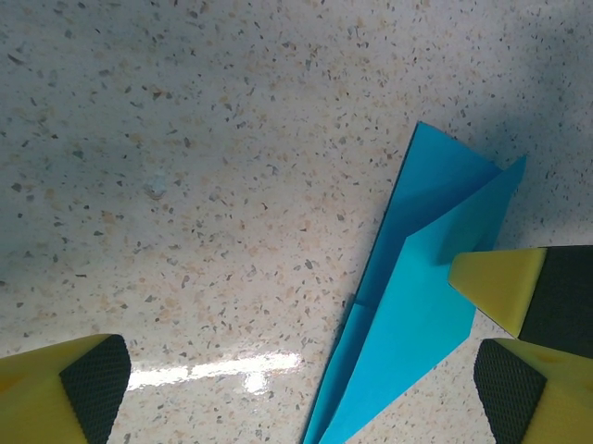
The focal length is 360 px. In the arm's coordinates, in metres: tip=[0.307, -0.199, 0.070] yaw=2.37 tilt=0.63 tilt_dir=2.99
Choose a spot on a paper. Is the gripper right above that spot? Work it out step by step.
Paper: at (417, 314)
Spot straight below the gripper: (224, 291)
Gap right in the picture ~ 0.099 m
Gap up in the picture ~ -0.025 m
Picture right, in the arm's axes = (cos(yaw), sin(yaw)) = (cos(2.37), sin(2.37)) = (-0.717, 0.697)
Picture up, in the arm's axes = (-sin(yaw), cos(yaw)) = (-0.697, -0.717)
Move = gap right * picture right + gap up * picture up = 0.099 * (-0.717, 0.697) + (-0.025) * (-0.697, -0.717) = (-0.054, 0.087) m
Goal = tip + move = (0.307, -0.199) + (-0.054, 0.087) = (0.253, -0.112) m
Length of the move = sqrt((-0.054)**2 + 0.087**2) = 0.102 m
Lined up (within 0.02 m)? 0.102 >= 0.02, so no
